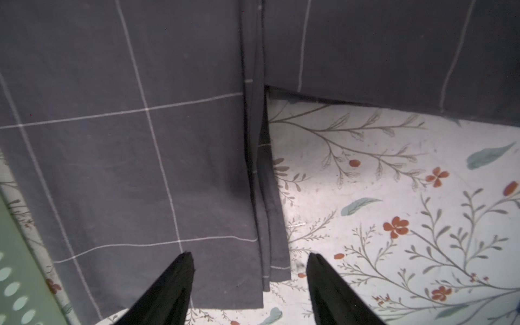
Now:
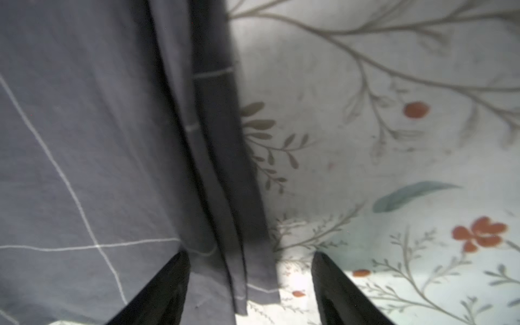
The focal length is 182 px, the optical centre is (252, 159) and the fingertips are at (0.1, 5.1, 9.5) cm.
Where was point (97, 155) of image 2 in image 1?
[194, 185]
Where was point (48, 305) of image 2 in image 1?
[120, 295]
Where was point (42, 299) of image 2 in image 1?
[118, 289]
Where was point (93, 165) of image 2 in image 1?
[190, 190]
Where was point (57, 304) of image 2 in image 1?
[129, 293]
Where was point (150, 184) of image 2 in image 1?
[221, 201]
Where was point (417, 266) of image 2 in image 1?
[369, 249]
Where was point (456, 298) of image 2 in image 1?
[394, 270]
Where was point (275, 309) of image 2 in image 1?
[286, 289]
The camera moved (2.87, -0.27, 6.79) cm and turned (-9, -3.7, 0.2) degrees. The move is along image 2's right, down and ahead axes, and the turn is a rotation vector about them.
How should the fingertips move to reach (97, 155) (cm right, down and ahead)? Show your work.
Same point in image 1: (194, 185)
Lens distortion: small
With the camera's turn undone = (194, 185) rotated by (9, 3.7, -0.2) degrees = (207, 156)
Shift in x = 207 - 97 = 110 px
Pixels from centre = 207 - 252 = -45 px
Depth = (focal length · move right - pixels from centre · move ahead) / shift = (182 · 2.87 - (-45) · 6.79) / 110 = (522.34 - (-305.55)) / 110 = 827.89 / 110 = 7.5 cm
Right of the camera = (x - centre x) · depth / focal length = (97 - 252) · 7.5 / 182 = -6.4 cm
Down from the camera = (y - centre y) · depth / focal length = (155 - 159) · 7.5 / 182 = -0.2 cm
Offset = (right, down, depth) - fingertips = (-6.4, -0.2, 7.5) - (0.1, 5.1, 9.5) = (-6.5, -5.3, -2.0) cm
Would closing now pinch that exact spot? no
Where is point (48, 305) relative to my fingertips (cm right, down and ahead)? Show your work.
Same point in image 1: (120, 295)
Lens distortion: small
With the camera's turn undone = (120, 295) rotated by (9, 3.7, -0.2) degrees = (149, 251)
Shift in x = 149 - 48 = 101 px
Pixels from centre = 149 - 252 = -103 px
Depth = (focal length · move right - pixels from centre · move ahead) / shift = (182 · 2.87 - (-103) · 6.79) / 101 = (522.34 - (-699.37)) / 101 = 1221.71 / 101 = 12.1 cm
Right of the camera ≈ -13.6 cm
Down from the camera ≈ 9.1 cm
Offset = (right, down, depth) - fingertips = (-13.6, 9.1, 12.1) - (0.1, 5.1, 9.5) = (-13.7, 4.0, 2.6) cm
Would closing now pinch that exact spot? no
